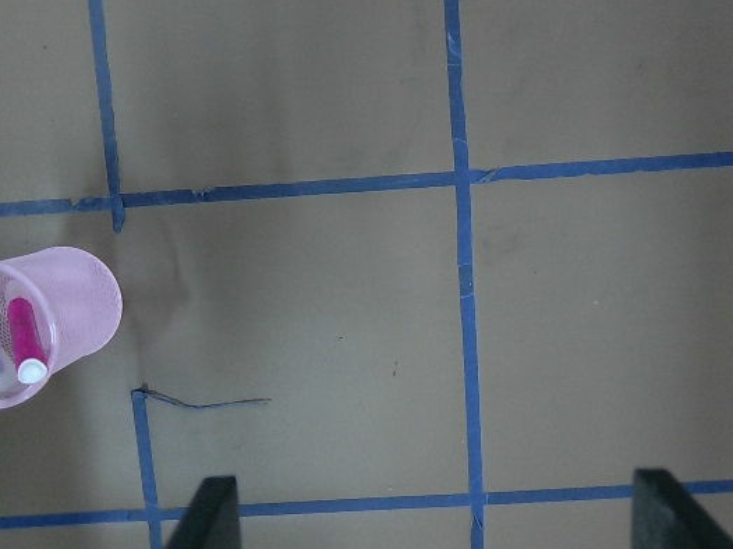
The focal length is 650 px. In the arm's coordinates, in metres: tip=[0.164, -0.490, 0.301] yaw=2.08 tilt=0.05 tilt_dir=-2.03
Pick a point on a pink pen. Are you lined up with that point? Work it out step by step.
Pink pen: at (28, 354)
Going straight down, the gripper lands at: (414, 304)
Offset right in the image ≈ -0.220 m
Offset up in the image ≈ -0.008 m
Image right, in the arm's axes = (cos(yaw), sin(yaw)) = (cos(2.08), sin(2.08)) = (-0.487, 0.873)
Image up, in the arm's axes = (-sin(yaw), cos(yaw)) = (-0.873, -0.487)
Move = offset right · image right + offset up · image up = -0.220 · (-0.487, 0.873) + (-0.008) · (-0.873, -0.487) = (0.114, -0.188) m
Goal = tip + move = (0.164, -0.490) + (0.114, -0.188) = (0.278, -0.678) m
Distance to move = √(0.114² + (-0.188)²) = 0.220 m
Lined up (within 0.02 m)? 0.220 ≥ 0.02, so no
